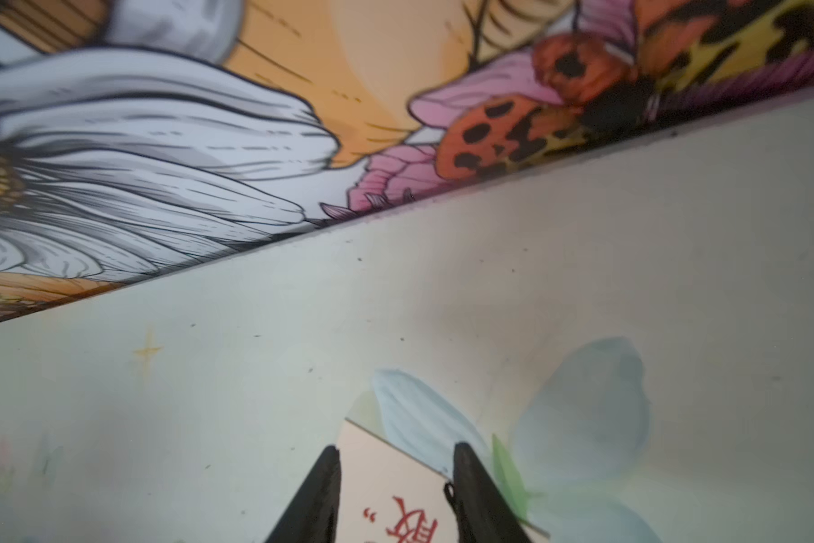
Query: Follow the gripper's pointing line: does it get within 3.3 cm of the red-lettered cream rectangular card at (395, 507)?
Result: No
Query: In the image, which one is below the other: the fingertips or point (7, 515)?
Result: Point (7, 515)
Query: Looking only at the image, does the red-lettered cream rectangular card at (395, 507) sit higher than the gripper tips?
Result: No
